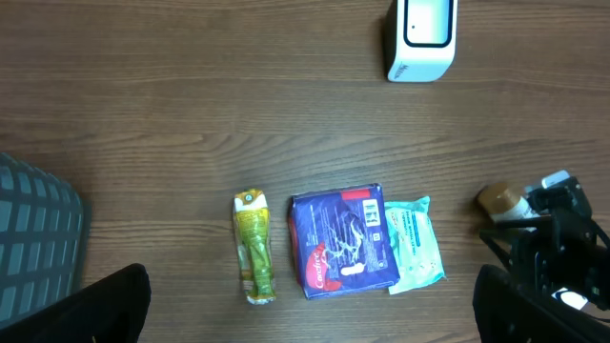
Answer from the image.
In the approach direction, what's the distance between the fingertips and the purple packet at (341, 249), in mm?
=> 227mm along the approach axis.
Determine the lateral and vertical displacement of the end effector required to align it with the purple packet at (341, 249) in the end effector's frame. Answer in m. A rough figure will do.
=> It's 0.04m right and 0.18m down in the gripper's frame.
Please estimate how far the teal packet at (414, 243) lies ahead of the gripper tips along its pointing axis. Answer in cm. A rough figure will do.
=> The teal packet at (414, 243) is 26cm ahead.
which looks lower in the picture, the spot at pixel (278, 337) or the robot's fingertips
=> The spot at pixel (278, 337) is lower in the picture.
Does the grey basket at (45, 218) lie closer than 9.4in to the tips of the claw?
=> no
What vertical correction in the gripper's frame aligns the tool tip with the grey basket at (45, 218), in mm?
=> The up/down offset of the grey basket at (45, 218) from the tool axis, in the gripper frame, is 108mm down.
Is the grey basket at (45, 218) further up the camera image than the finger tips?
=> Yes.
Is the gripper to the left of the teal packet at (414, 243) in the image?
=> yes
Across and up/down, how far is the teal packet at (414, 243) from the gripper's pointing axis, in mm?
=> The in-plane displacement from the gripper axis to the teal packet at (414, 243) amounts to 144mm right and 196mm down.
